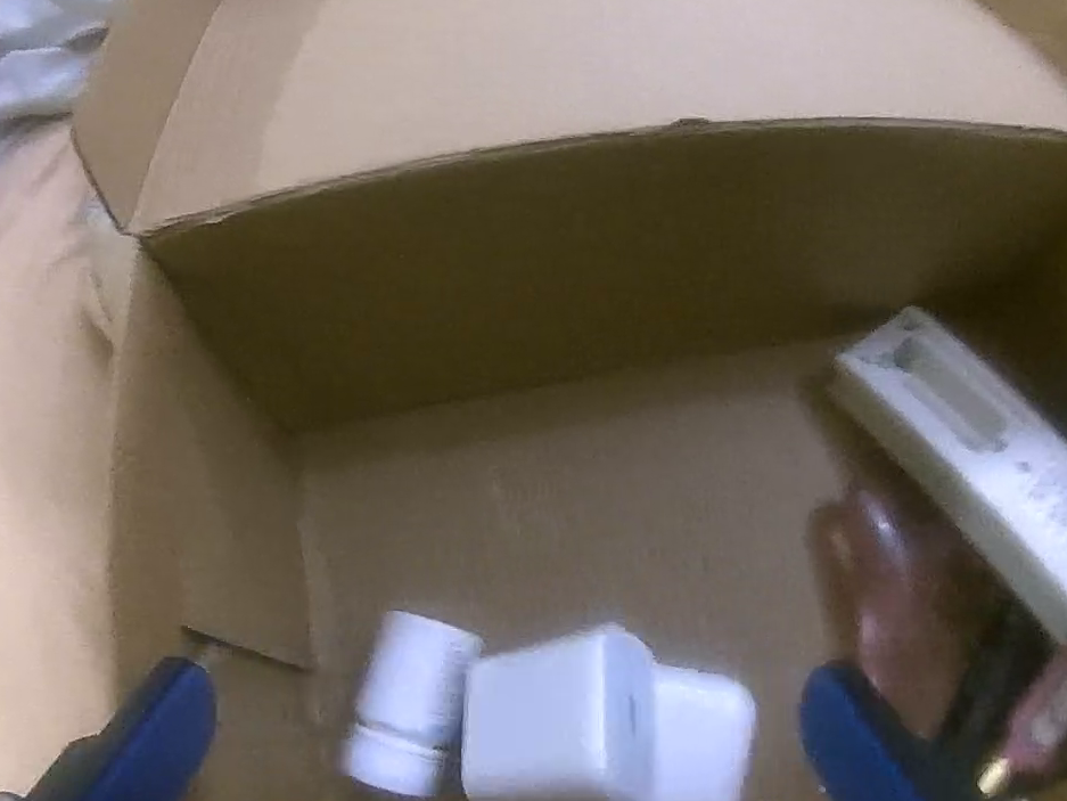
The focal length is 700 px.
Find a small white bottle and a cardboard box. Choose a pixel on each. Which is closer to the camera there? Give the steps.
Small white bottle: pixel (411, 692), depth ≈ 17.4 cm
Cardboard box: pixel (513, 214), depth ≈ 15.1 cm
Depths: 15.1 < 17.4
Closer to the camera: cardboard box
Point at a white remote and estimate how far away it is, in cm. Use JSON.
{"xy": [1037, 512], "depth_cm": 16.7}
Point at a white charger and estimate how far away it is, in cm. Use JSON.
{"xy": [563, 713], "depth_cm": 15.8}
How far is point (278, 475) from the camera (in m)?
0.21
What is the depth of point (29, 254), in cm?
28.7
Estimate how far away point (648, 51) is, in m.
0.15
